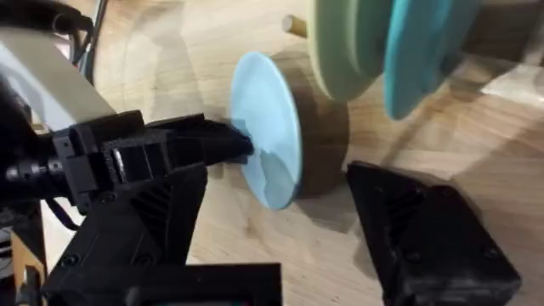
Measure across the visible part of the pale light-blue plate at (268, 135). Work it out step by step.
True size: about 10.9 cm
Edges: (250, 52), (284, 207)
Apparent size = sqrt((284 - 250)^2 + (207 - 52)^2) = 159 px
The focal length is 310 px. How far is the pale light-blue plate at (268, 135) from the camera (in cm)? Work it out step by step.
Depth = focal length * true size / apparent size = 310 * 10.9 / 159 = 21.3 cm
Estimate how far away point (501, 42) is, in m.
0.148
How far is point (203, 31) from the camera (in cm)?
30.1
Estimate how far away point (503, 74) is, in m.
0.140
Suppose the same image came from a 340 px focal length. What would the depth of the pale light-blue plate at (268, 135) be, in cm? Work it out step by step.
Depth = focal length * true size / apparent size = 340 * 10.9 / 159 = 23.3 cm
